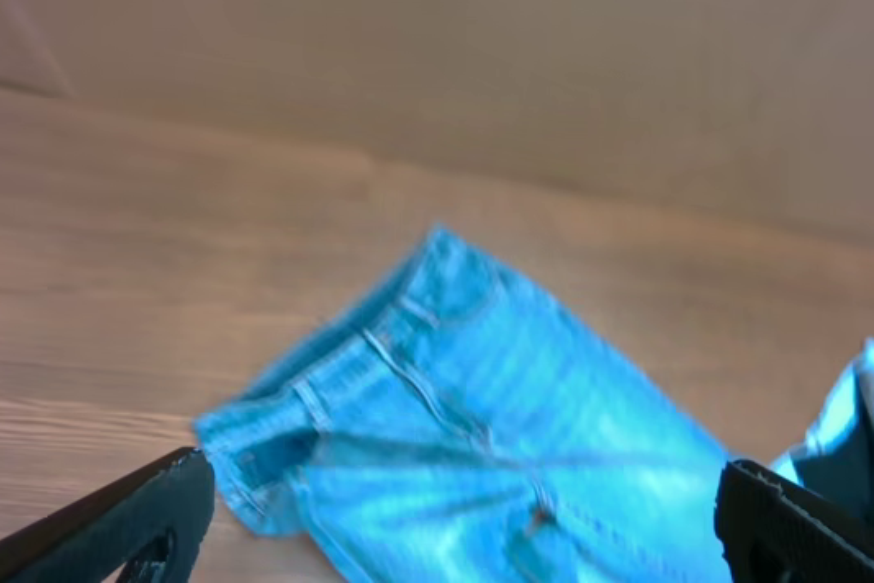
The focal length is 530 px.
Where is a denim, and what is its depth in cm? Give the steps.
Pixel: (454, 438)
Endpoints: (225, 405), (673, 405)
Size in the image = 673 - 225 = 448 px
Actual size ≈ 50.7 cm
Distance from the camera = focal length * actual size / size in the image = 530 * 50.7 / 448 = 60.0 cm
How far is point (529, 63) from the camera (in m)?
0.59
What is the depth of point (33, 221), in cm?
57.8
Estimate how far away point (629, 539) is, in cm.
54.4
